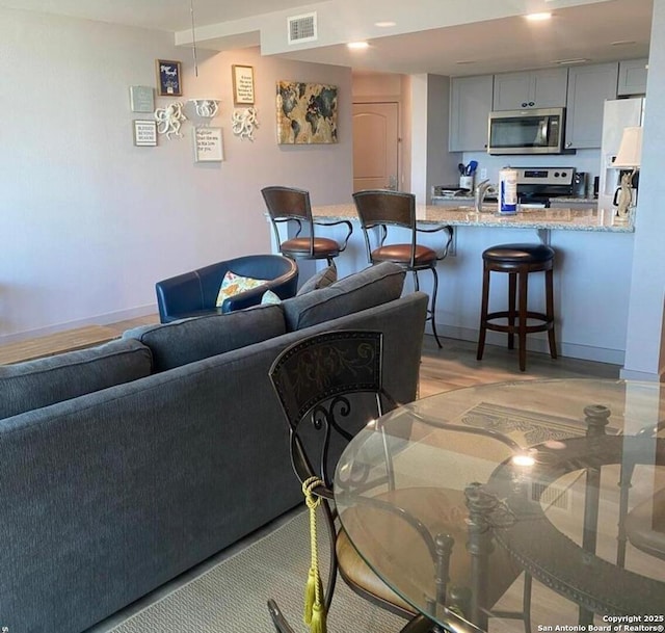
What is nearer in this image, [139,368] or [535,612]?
[535,612]

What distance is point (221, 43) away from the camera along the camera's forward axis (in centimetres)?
568

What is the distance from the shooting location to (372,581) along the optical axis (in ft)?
4.87

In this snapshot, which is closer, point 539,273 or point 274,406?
point 274,406

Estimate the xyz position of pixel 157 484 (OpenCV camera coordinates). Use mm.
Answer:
(-502, 483, 1920)

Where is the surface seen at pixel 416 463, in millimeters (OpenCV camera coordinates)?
(226, 395, 1807)

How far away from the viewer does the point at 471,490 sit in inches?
65.0

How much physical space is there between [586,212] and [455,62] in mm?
2163

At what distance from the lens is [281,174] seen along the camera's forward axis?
22.1 ft

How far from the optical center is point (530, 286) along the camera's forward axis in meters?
4.36

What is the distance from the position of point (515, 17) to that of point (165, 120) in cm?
303

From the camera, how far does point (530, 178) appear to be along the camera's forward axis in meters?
7.08

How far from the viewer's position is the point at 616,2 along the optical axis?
378 cm

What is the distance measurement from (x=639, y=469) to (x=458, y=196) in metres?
5.51

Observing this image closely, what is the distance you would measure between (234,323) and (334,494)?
0.88m

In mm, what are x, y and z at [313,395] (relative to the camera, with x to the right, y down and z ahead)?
(-50, 206, 1747)

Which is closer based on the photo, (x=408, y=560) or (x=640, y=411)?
(x=408, y=560)

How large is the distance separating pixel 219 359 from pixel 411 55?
4.30 meters

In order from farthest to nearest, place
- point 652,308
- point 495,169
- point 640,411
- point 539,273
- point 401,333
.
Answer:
point 495,169 > point 539,273 > point 652,308 > point 401,333 > point 640,411

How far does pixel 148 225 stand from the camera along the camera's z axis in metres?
5.81

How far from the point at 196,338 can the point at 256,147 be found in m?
4.66

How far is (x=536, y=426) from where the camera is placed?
2037 mm

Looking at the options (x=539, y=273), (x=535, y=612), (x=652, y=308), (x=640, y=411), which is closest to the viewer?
(x=535, y=612)
